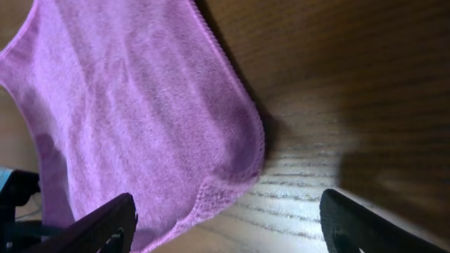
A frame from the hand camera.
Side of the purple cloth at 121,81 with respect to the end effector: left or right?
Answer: Left
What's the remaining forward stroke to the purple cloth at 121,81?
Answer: 110 millimetres
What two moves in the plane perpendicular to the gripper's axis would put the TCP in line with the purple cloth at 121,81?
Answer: Left: 83 millimetres; up: 27 millimetres
